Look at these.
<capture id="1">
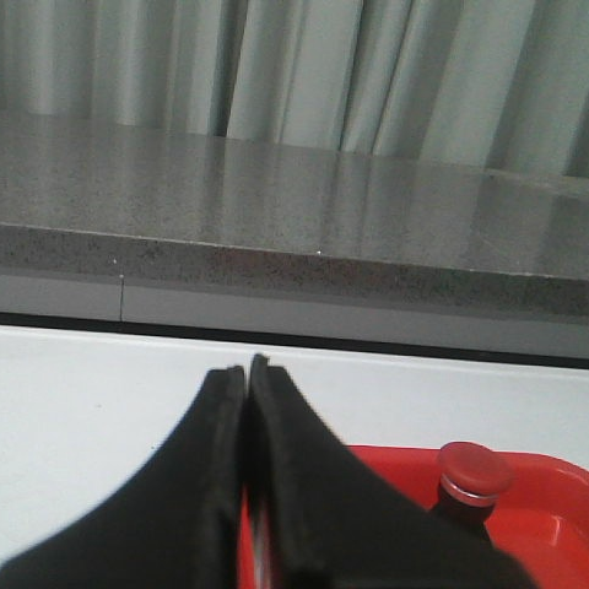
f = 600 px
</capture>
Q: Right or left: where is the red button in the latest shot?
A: right
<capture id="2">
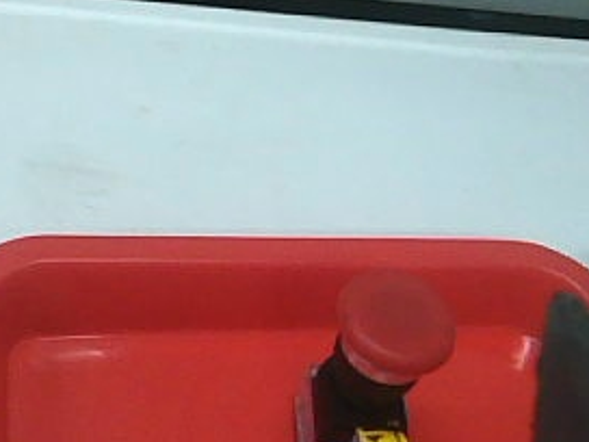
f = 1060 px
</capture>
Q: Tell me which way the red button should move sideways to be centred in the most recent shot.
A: left
